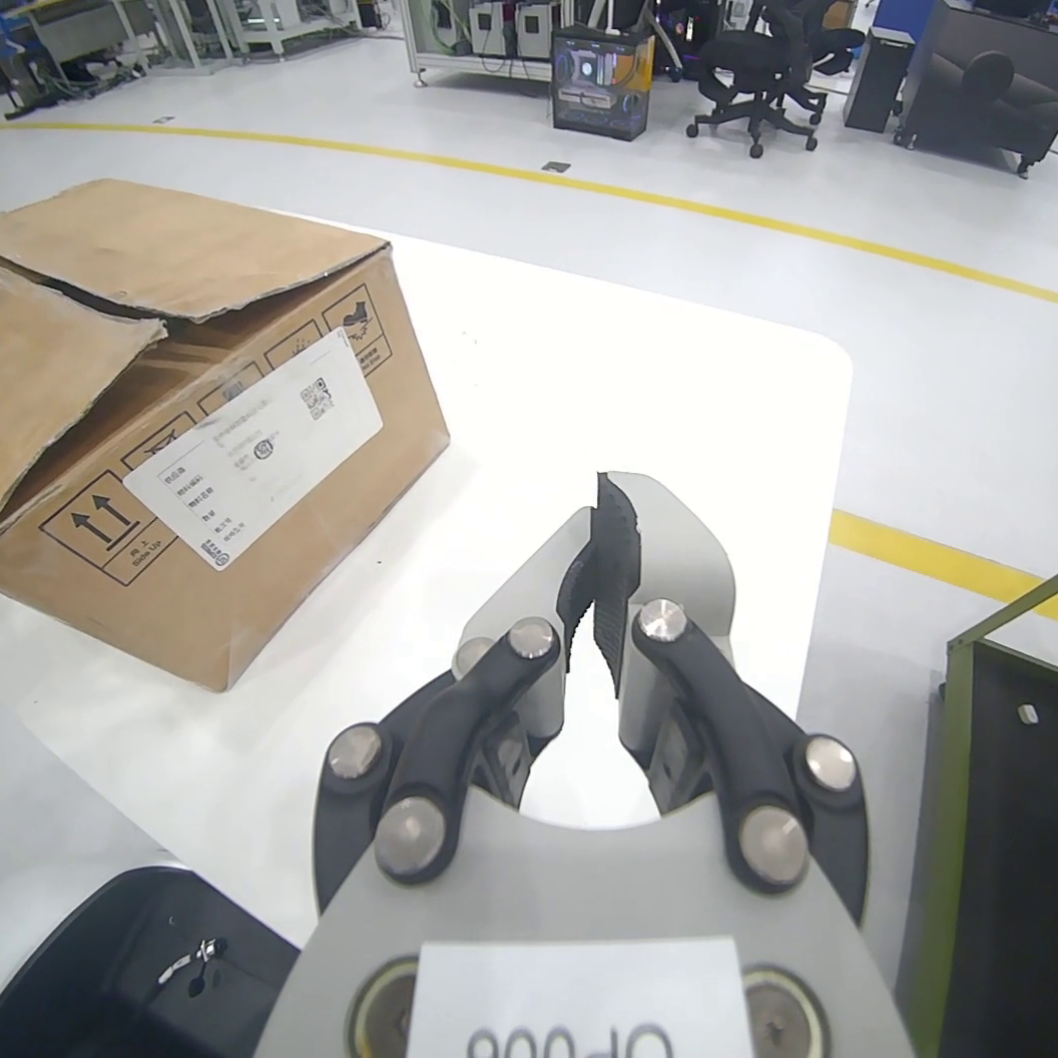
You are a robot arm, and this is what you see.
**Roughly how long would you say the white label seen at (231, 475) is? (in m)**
roughly 0.128 m

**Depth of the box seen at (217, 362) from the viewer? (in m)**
roughly 0.219 m

